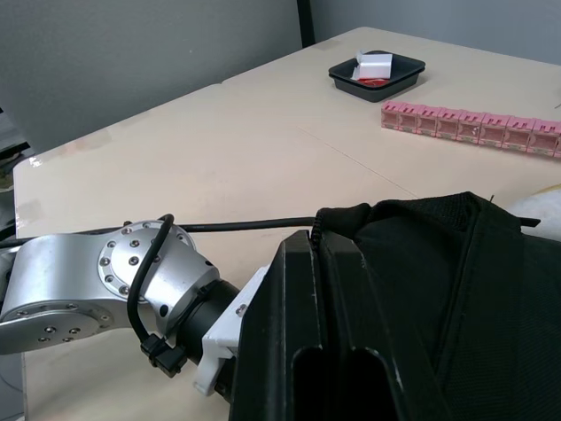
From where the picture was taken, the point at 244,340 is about 0.062m away.
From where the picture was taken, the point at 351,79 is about 0.557m away.
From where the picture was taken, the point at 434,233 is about 0.122m away.
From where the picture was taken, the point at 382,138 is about 0.446m away.
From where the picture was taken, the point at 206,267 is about 0.210m away.
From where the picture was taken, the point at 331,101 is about 0.552m away.
